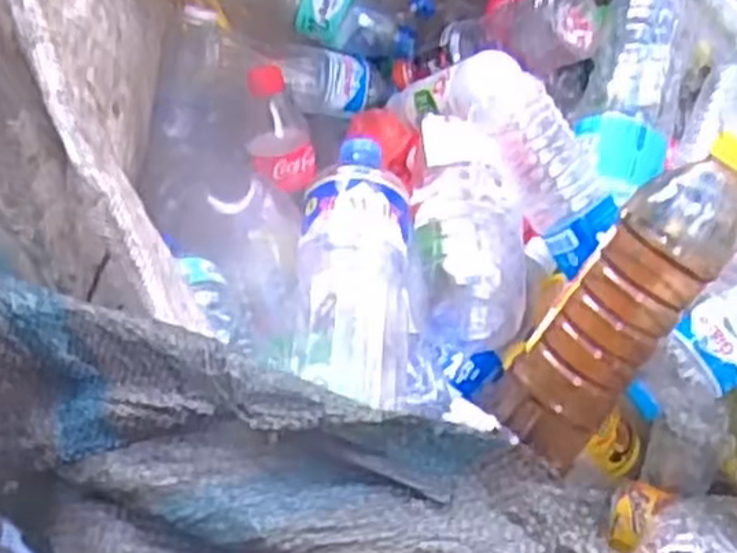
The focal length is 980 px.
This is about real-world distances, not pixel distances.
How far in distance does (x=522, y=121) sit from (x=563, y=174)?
0.048 m

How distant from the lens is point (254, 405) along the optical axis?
0.416m

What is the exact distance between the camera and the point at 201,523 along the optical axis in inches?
16.12

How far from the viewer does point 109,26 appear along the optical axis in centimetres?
67.7

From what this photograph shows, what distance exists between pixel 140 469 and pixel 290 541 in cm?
8.0

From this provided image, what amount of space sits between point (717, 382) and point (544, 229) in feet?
0.544

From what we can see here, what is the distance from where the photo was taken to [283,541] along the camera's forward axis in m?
0.395

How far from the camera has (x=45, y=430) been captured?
1.515 feet

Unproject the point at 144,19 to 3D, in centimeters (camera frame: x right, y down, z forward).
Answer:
(-17.4, -20.1, 78.0)

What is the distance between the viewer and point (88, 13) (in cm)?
65.8

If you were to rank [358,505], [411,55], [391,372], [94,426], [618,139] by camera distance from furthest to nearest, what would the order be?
[411,55] > [618,139] > [391,372] > [94,426] > [358,505]

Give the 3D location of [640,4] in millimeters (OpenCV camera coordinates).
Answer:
(219, -219, 767)

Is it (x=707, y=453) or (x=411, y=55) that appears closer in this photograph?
(x=707, y=453)

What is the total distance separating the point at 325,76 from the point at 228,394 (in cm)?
50.1

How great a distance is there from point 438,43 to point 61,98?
433mm

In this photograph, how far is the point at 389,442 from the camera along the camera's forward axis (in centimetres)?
42.4

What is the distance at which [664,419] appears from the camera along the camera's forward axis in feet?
2.370

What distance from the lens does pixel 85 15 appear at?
655 millimetres

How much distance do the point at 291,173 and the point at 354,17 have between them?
16.9cm

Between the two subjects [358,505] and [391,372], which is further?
[391,372]

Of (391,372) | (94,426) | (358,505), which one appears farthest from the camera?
(391,372)

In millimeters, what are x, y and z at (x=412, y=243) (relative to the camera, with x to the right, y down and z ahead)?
(31, -23, 689)

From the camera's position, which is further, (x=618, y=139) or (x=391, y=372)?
(x=618, y=139)
